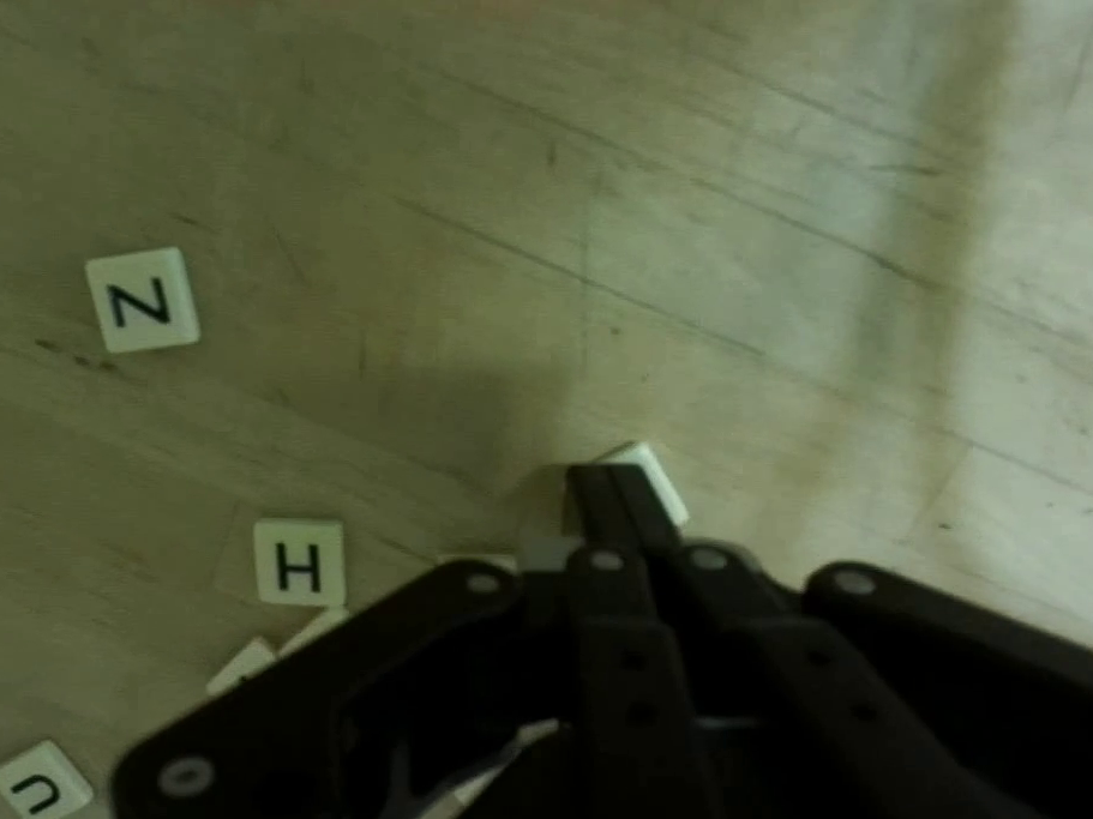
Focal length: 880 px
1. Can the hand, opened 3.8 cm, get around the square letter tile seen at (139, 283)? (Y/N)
Y
